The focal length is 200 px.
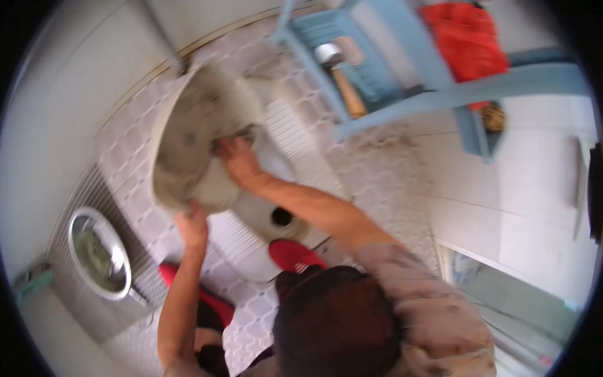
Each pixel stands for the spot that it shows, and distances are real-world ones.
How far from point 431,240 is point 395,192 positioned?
426 millimetres

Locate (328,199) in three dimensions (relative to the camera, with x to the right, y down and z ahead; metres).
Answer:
(0.048, 0.020, 0.347)

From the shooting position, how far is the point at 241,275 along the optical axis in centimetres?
47.8

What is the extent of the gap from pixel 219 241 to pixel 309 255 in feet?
0.77

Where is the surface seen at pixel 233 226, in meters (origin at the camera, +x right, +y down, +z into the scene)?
(-0.174, 0.098, 0.484)

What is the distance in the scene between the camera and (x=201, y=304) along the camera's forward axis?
38.7 cm

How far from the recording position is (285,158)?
50.5cm

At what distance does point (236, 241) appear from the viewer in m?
0.48

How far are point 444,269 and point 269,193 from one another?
100.7 cm

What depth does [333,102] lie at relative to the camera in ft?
1.54

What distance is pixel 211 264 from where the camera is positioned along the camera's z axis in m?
0.46

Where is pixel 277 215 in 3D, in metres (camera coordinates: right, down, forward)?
(-0.076, 0.088, 0.639)

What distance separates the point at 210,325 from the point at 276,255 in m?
0.27

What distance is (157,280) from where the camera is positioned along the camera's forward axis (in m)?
0.51

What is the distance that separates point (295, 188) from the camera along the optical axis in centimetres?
38.2

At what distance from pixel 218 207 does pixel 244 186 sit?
8.1cm

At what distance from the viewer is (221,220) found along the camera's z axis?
0.47m
